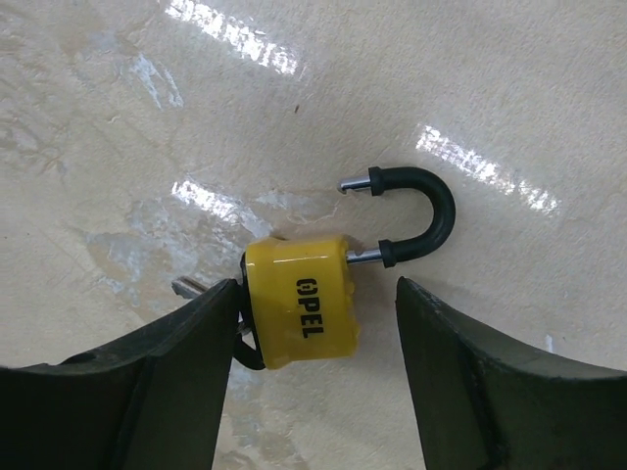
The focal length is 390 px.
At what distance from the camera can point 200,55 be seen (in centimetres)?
14.5

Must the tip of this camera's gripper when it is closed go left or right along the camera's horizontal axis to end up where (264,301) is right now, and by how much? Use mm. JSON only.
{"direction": "left", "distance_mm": 19}

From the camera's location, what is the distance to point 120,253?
6.76 inches

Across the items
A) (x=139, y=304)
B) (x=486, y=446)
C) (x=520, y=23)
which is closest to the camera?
(x=486, y=446)

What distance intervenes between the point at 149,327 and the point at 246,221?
0.239ft

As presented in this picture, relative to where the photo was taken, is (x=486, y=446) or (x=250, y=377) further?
(x=250, y=377)

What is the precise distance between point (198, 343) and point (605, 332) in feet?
0.513

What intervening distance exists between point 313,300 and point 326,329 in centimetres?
1.2

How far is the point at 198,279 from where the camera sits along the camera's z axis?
0.559 feet

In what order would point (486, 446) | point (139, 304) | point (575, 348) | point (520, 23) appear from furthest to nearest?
point (139, 304) > point (575, 348) > point (520, 23) > point (486, 446)

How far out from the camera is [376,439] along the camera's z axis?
0.181 m

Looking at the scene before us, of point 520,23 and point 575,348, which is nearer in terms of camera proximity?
point 520,23

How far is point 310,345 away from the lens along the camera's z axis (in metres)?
0.140

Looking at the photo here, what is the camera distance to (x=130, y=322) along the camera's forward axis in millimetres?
181

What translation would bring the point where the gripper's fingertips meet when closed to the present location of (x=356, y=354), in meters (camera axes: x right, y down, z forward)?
(0.017, 0.033, 0.021)

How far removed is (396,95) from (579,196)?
0.077 meters

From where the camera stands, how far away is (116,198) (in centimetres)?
16.5

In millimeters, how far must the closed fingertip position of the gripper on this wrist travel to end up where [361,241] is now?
26

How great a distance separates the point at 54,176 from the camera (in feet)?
0.545

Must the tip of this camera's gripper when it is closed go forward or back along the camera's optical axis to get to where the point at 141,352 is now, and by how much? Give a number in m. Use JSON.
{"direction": "back", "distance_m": 0.071}

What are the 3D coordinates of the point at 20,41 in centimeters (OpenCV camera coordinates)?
(-12.0, -8.0, 15.2)

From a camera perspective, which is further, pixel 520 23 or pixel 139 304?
pixel 139 304

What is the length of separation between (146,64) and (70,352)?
0.144 m

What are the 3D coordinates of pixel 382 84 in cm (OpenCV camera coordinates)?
(2.2, -5.7, 14.0)

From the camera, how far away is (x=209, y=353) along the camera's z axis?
10.9 centimetres

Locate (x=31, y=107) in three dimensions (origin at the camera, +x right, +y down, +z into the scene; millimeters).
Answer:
(-121, -56, 159)

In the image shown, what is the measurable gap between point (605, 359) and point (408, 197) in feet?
0.349
